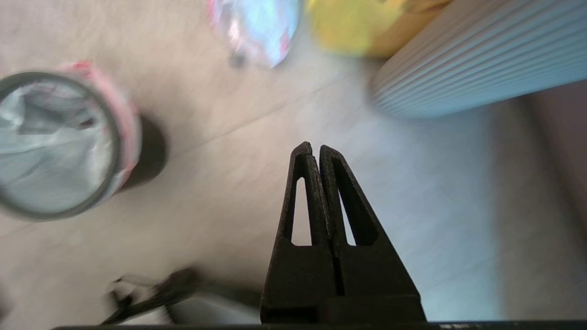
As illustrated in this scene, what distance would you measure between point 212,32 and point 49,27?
0.435 m

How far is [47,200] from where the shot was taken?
0.506 meters

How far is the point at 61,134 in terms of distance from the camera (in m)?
0.572

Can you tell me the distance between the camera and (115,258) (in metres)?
0.779

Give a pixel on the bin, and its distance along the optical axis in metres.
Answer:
(69, 141), 0.576 metres

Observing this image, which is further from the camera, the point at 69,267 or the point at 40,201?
the point at 69,267

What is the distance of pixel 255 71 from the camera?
2.500ft

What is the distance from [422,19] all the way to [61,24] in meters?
0.884

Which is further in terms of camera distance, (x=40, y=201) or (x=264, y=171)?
(x=264, y=171)

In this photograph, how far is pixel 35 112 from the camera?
530mm

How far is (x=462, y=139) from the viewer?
2.517 ft

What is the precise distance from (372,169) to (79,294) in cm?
85.1

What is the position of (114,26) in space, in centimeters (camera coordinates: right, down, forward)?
(-47.2, -36.6, 76.8)

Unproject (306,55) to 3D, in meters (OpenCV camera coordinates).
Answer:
(0.031, -0.286, 0.762)

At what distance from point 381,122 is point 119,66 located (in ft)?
2.292

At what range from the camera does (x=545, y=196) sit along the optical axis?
770 mm

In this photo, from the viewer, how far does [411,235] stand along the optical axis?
0.782 meters
